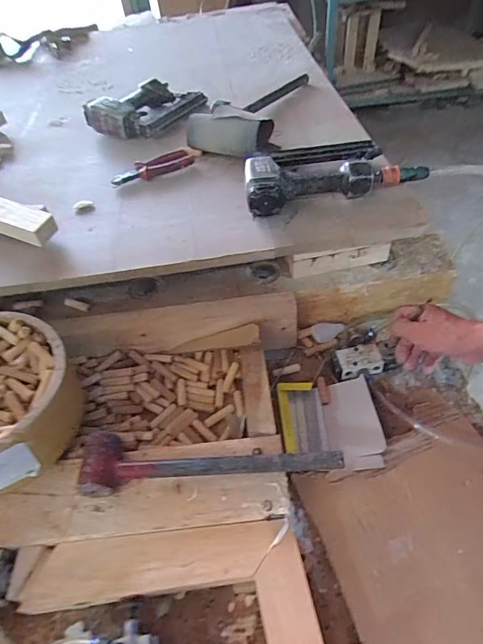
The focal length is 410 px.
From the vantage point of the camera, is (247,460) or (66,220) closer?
(247,460)

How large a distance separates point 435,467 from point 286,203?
43.0 cm

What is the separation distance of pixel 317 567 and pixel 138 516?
221 mm

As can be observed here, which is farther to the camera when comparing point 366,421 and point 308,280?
point 308,280

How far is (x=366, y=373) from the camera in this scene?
64.4 cm

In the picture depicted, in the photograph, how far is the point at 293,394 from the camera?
2.072ft

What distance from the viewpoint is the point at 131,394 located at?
639 mm

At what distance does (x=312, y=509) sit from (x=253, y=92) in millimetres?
1101

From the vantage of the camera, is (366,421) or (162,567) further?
(366,421)

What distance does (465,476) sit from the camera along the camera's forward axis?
0.532 meters

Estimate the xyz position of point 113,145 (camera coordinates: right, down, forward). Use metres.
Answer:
(-0.271, -0.375, 0.868)

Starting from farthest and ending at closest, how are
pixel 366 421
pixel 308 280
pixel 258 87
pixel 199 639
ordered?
pixel 258 87, pixel 308 280, pixel 366 421, pixel 199 639

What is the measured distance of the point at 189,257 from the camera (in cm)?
59.4

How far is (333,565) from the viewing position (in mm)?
484

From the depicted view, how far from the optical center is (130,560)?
0.464m

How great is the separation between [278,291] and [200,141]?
34.5 cm

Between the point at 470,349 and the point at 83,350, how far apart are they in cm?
55.9

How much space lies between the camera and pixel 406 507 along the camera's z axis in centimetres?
51.3

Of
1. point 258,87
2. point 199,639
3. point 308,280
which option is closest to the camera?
point 199,639

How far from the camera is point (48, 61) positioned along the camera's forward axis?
115.3 cm

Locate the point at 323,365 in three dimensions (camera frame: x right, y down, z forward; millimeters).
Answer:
(132, 70, 657)

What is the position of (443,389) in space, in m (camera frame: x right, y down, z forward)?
(0.308, 0.104, 0.625)

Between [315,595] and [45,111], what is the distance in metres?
1.150
